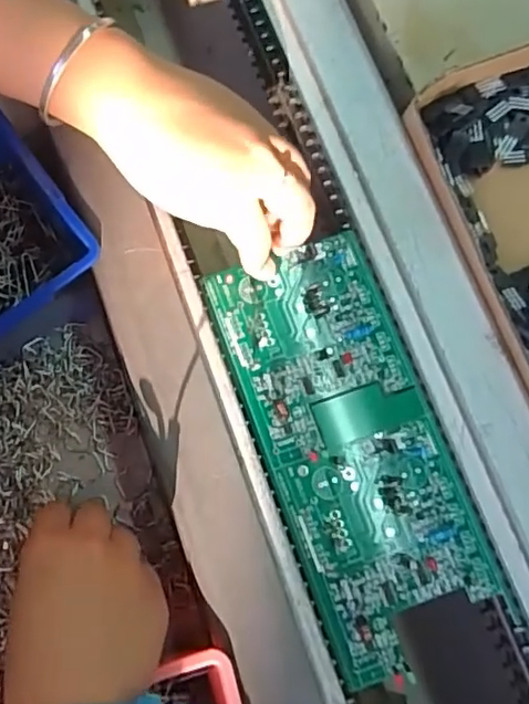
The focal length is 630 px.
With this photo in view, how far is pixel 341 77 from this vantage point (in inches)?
14.81

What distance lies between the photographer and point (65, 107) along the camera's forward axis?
0.929 ft

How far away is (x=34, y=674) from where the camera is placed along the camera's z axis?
26.7 centimetres

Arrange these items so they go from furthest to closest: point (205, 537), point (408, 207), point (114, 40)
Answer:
point (408, 207)
point (205, 537)
point (114, 40)

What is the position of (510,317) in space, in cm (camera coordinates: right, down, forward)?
(12.6, -2.2, 37.3)

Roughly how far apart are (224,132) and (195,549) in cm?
20.4

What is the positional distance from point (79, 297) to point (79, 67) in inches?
6.04

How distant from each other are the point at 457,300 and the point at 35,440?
0.830ft

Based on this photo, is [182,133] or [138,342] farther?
[138,342]

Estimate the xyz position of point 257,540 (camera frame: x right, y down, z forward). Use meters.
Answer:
(-0.008, 0.091, 0.333)

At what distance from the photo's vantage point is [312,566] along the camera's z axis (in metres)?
0.348

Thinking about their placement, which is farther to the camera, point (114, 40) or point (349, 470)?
point (349, 470)

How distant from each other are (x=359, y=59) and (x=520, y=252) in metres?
0.147

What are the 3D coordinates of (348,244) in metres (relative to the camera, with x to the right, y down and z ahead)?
(0.043, -0.065, 0.375)

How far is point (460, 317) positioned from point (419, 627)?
0.254 metres

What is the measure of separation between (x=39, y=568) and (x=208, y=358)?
13.1 cm

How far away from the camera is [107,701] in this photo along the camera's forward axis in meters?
0.265

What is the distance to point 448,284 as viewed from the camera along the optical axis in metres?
0.371

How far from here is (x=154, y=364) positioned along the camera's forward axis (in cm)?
33.1

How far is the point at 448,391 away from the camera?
366mm

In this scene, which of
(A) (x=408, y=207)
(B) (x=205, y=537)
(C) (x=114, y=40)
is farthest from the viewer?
(A) (x=408, y=207)

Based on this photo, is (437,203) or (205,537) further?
(437,203)

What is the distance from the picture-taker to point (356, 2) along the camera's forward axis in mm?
413
